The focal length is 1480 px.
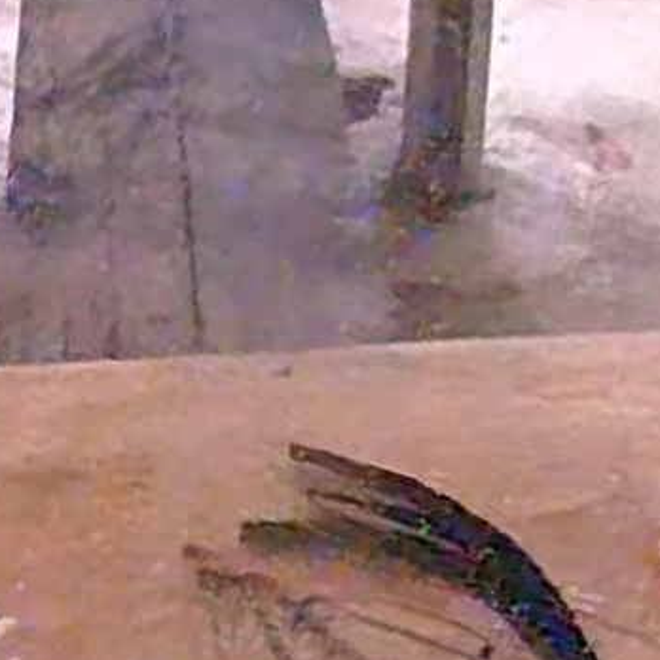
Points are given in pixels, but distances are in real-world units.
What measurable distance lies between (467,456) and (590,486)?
6.9 centimetres

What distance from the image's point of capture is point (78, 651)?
0.72m

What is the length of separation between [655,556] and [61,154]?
3.135 feet

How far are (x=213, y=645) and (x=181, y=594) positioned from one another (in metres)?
0.04

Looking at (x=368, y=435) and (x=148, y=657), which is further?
(x=368, y=435)

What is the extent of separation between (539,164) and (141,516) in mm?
1542

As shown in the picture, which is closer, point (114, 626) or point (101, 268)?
point (114, 626)

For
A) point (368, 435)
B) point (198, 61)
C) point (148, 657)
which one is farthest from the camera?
point (198, 61)

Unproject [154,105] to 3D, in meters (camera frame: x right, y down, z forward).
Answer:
(-0.193, -0.246, 1.643)

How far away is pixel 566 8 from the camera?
102.29 inches

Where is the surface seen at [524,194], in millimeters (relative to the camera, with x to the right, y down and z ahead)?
(290, -201, 2252)

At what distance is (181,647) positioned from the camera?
2.377 feet

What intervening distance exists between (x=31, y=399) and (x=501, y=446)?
277mm

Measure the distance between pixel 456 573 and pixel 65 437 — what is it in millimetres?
240

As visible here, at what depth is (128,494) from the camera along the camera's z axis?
0.80 m

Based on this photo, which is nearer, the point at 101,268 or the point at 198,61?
the point at 101,268

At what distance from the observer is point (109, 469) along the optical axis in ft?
2.68

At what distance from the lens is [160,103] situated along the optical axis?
1643 millimetres

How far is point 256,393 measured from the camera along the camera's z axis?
0.86m

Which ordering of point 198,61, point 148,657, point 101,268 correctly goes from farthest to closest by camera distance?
point 198,61 → point 101,268 → point 148,657

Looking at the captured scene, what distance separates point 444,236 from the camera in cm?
185.7

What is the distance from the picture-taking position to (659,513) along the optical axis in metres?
0.79

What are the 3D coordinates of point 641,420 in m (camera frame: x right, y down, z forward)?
(0.177, 0.052, 0.851)
